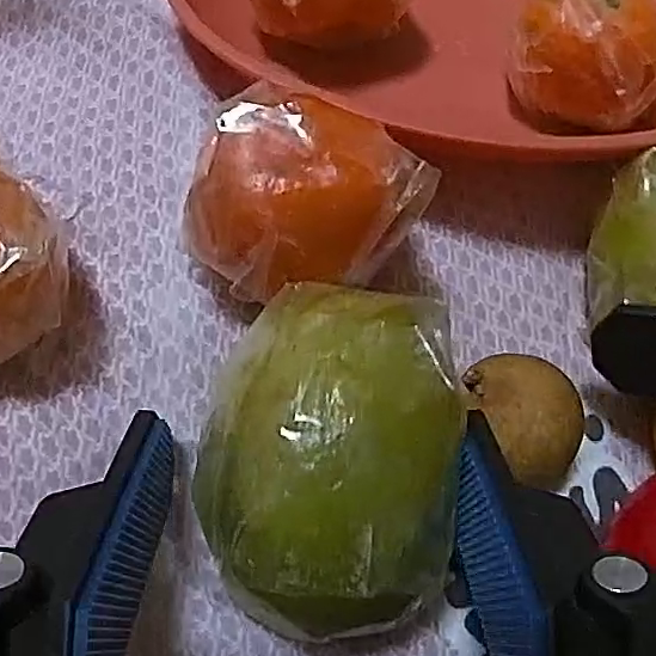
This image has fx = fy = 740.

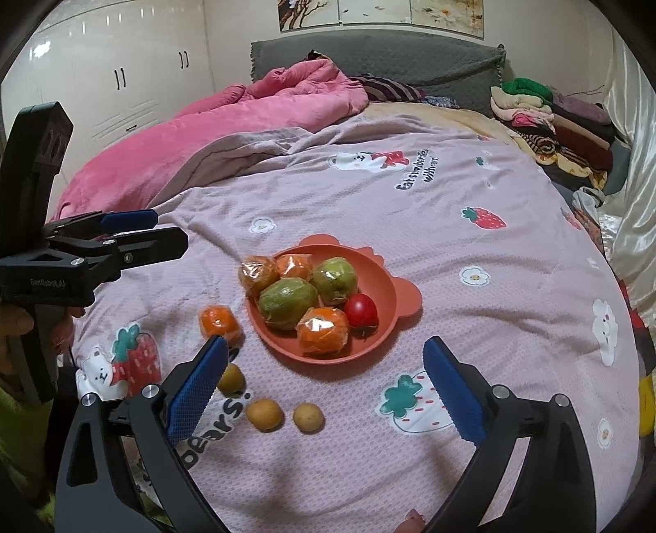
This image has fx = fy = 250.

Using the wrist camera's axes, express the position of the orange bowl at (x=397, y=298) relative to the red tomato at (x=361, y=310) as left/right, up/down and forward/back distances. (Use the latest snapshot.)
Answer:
Right 34 mm; up 9 mm; forward 5 mm
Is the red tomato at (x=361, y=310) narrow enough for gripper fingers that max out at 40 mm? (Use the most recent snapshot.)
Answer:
Yes
